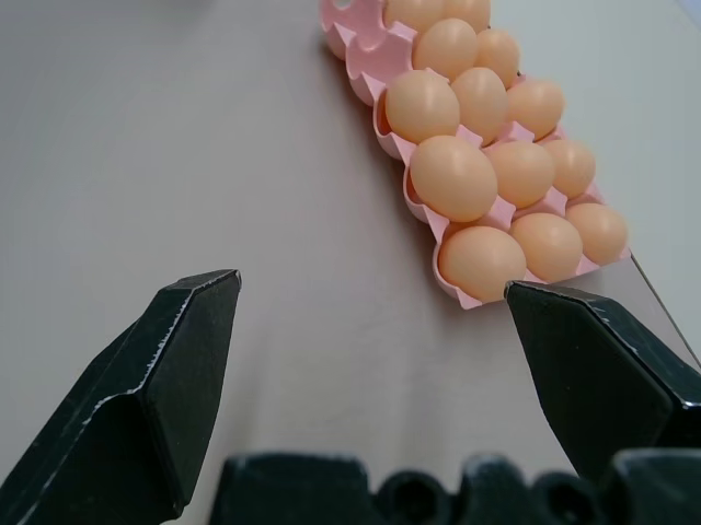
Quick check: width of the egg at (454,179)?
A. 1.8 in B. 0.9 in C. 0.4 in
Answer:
A.
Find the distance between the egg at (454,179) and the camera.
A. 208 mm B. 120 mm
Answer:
A.
